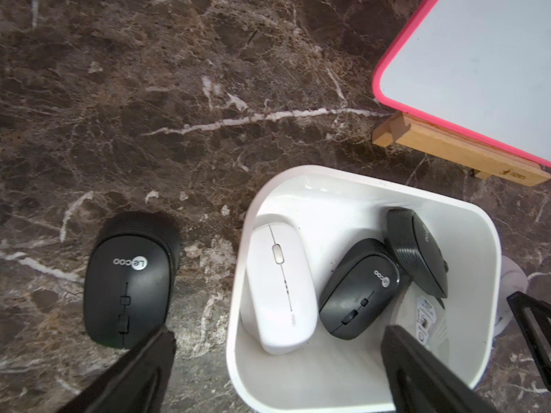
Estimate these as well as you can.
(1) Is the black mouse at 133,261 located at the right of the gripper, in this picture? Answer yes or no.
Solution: No.
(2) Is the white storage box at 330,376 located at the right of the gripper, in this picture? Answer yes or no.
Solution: Yes.
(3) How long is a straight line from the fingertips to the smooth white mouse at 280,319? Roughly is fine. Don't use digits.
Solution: One hundred one millimetres.
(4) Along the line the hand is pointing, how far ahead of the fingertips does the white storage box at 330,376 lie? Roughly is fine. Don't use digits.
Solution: Fifty-three millimetres.
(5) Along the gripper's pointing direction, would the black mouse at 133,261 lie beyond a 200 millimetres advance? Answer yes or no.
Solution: No.
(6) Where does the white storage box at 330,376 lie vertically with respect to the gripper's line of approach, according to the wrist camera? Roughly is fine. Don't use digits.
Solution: One hundred twenty-four millimetres down.
